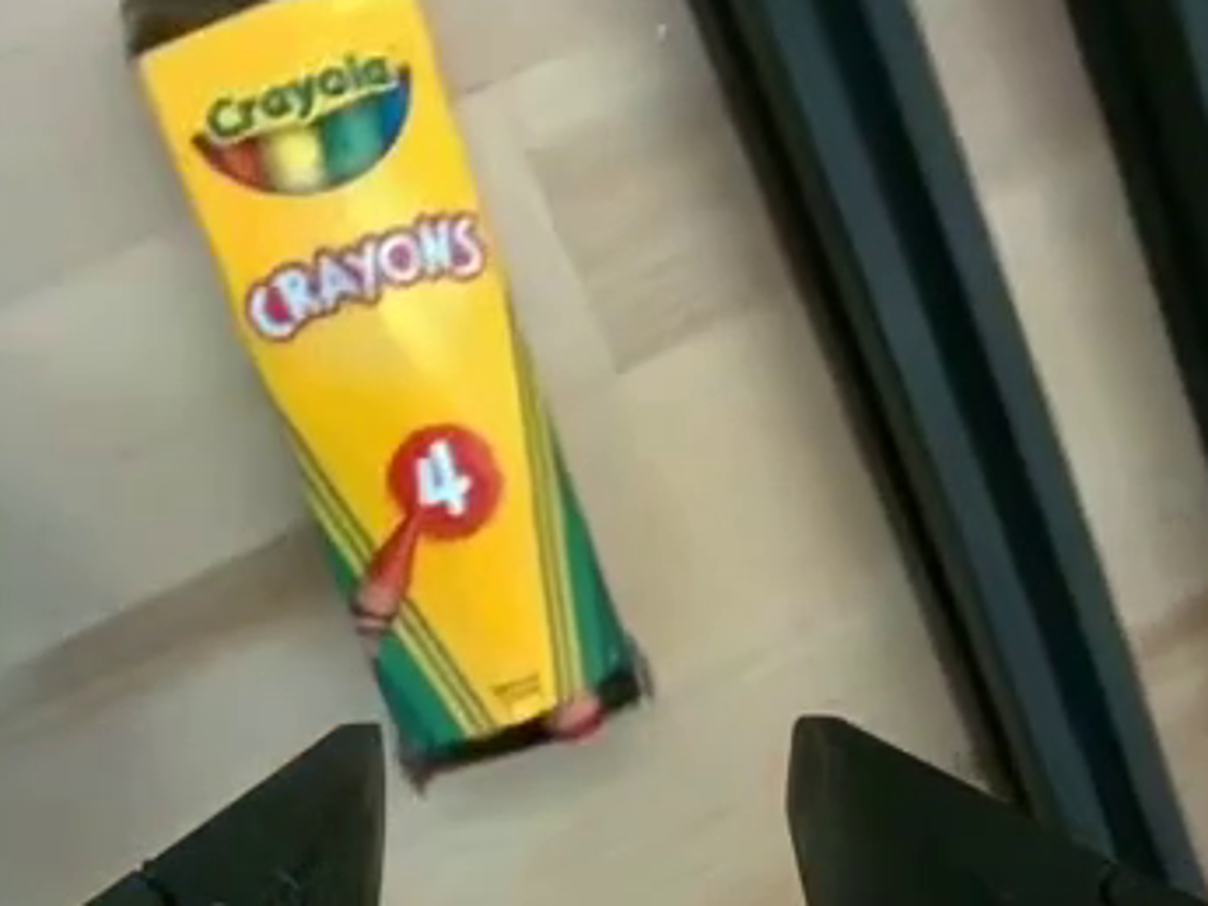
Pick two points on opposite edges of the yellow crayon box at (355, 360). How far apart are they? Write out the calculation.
True size ≈ 3.4 cm
Edges: (268, 390), (513, 307)
Apparent size = √((513 - 268)² + (390 - 307)²) = 259 px
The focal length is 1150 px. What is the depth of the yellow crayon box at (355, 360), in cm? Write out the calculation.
Depth = focal length · true size / apparent size = 1150 · 3.4 / 259 = 15.1 cm
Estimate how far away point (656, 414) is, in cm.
17.4
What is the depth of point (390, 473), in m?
0.151
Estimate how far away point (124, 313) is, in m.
0.159
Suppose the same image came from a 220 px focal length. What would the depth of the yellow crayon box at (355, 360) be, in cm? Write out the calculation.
Depth = focal length · true size / apparent size = 220 · 3.4 / 259 = 2.9 cm
